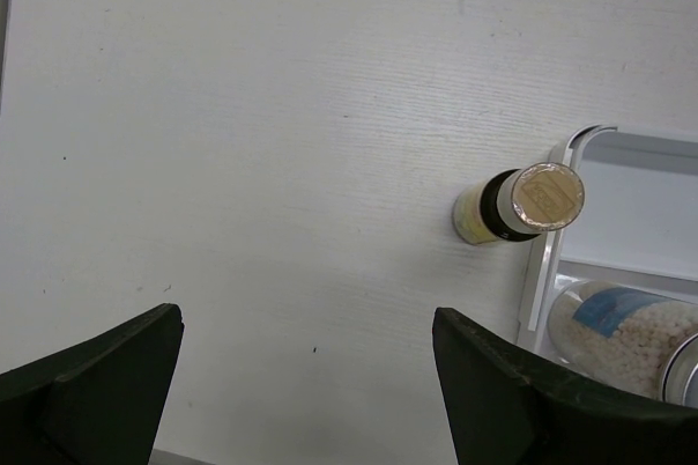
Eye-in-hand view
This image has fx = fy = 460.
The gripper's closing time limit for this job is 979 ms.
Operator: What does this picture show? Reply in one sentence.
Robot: A dark two-fingered gripper is held over a pale table with a small capped container standing beside a white tray that holds a clear jar of pale pellets.
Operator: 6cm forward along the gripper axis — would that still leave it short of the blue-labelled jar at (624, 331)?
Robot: No.
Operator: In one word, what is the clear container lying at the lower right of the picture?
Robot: Jar
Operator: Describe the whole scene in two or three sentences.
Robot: The view looks down on a pale, lightly grained tabletop marked with a few dark specks, with two black gripper fingers reaching in from the bottom. On the right, a small container with a tan-topped cap stands next to a white tray. A clear jar with a blue label, full of pale pellets, lies on its side in the tray.
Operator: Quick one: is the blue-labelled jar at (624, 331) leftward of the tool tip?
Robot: No.
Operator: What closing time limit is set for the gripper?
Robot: 979 ms
